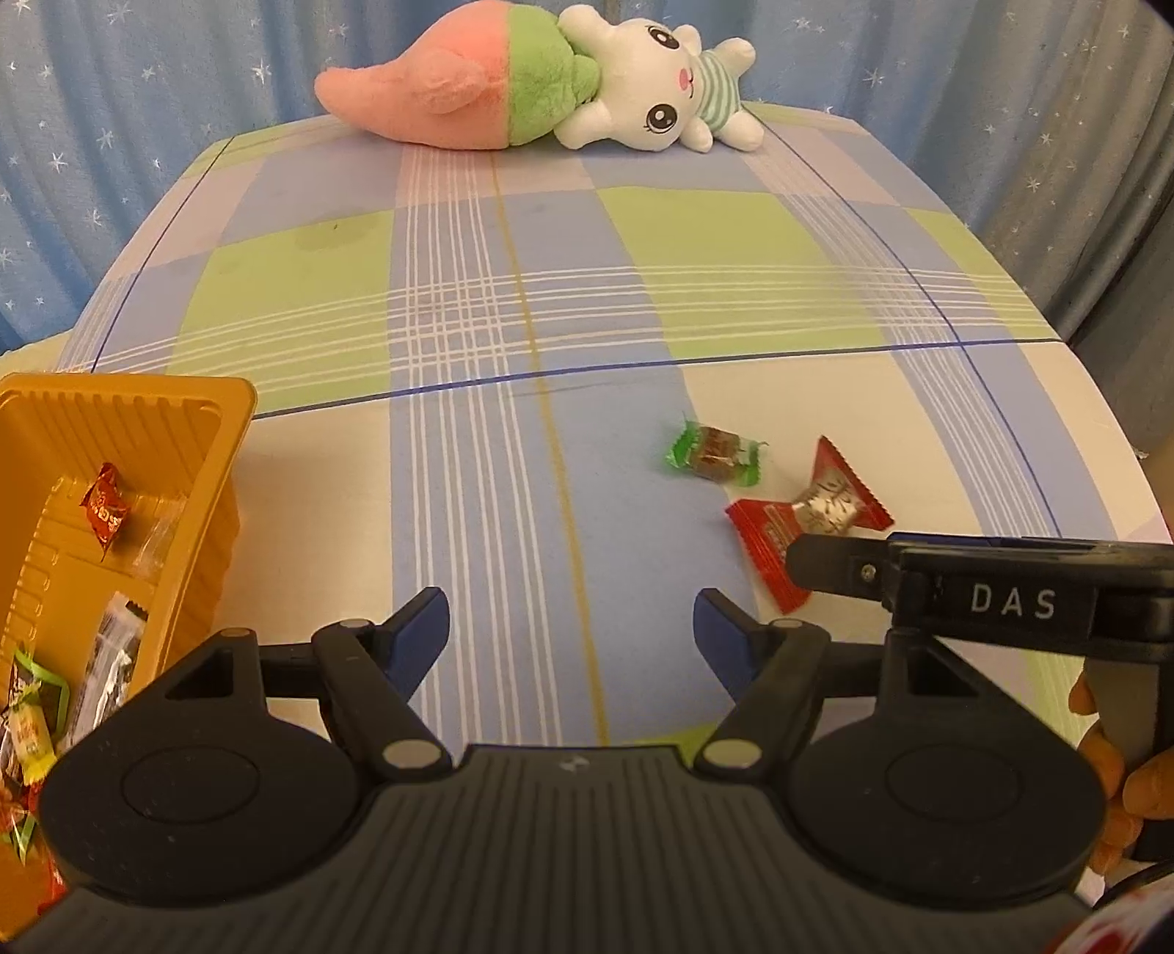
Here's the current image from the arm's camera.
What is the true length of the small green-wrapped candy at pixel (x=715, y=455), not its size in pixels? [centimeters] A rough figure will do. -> ~4 cm
